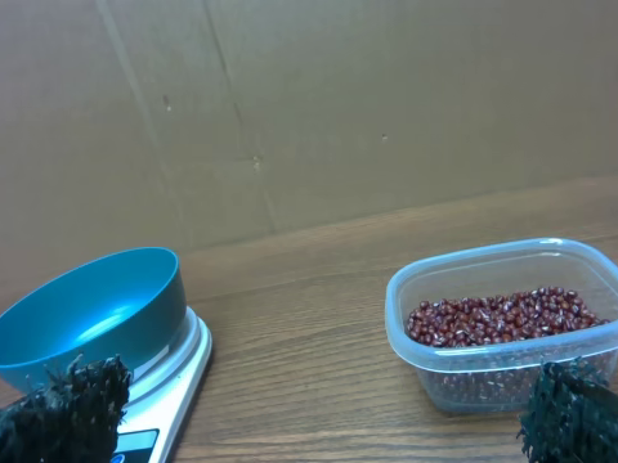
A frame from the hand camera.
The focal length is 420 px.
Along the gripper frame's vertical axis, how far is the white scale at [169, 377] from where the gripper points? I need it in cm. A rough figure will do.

It's 19 cm down in the gripper's frame.

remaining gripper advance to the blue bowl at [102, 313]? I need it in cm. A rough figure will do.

28 cm from the fingertips.

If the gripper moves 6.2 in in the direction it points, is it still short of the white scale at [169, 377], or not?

Yes.

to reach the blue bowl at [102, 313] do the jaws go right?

No.

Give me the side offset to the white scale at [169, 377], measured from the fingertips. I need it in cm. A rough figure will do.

Maybe 14 cm left.

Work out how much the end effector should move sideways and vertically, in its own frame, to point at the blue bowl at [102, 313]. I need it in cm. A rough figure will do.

Move the gripper 24 cm left and 19 cm down.

